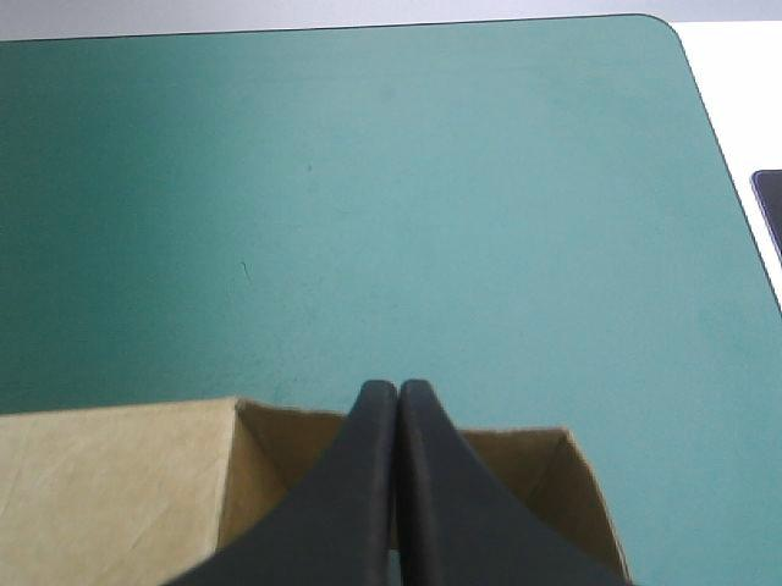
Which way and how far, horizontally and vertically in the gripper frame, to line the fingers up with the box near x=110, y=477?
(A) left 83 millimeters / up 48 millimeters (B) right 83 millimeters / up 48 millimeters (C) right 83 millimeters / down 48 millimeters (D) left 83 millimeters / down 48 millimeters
D
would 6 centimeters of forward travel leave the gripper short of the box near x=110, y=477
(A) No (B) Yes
A
